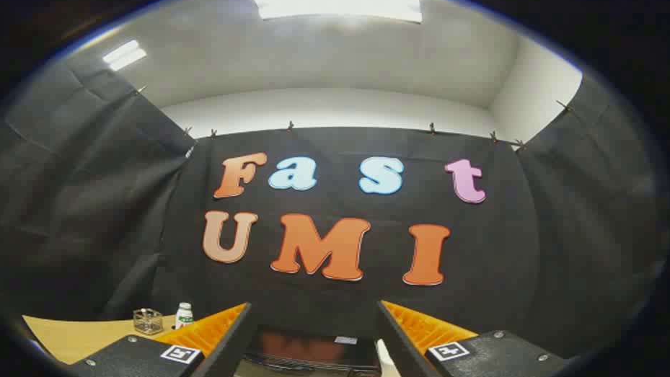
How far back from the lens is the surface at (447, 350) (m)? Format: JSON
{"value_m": 0.061}
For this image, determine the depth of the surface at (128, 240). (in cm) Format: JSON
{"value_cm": 73.9}
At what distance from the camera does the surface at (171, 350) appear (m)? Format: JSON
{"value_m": 0.051}
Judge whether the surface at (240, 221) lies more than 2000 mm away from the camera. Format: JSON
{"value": false}
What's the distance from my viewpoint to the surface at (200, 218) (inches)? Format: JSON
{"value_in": 37.3}
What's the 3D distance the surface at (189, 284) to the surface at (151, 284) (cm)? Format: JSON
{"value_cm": 25.0}
